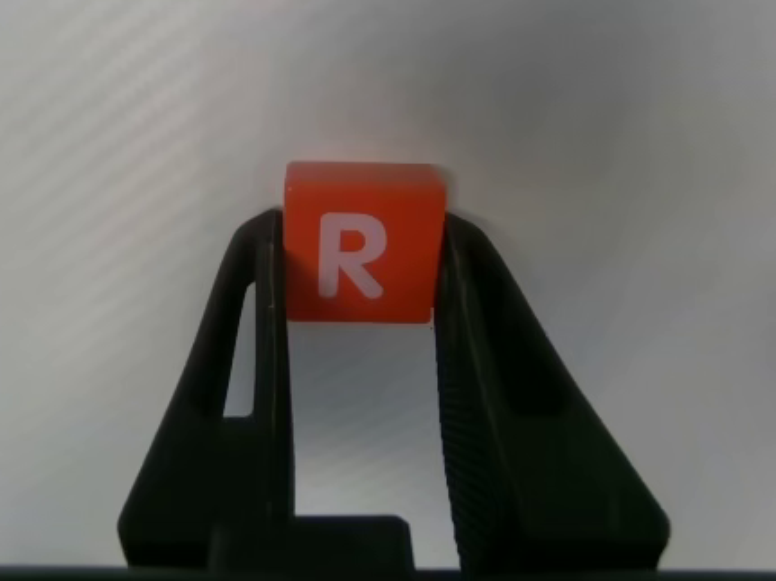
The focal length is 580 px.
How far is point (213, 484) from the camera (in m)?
0.071
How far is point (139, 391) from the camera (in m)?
0.141
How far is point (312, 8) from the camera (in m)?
0.105
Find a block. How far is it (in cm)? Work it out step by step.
Position in the image: (364, 209)
Edges: (362, 320), (366, 164)
Size in the image = √((366 − 362)² + (320 − 164)²) = 156 px
True size ≈ 3.1 cm
Depth = focal length × true size ÷ size in the image = 580 × 3.1 ÷ 156 = 11.5 cm
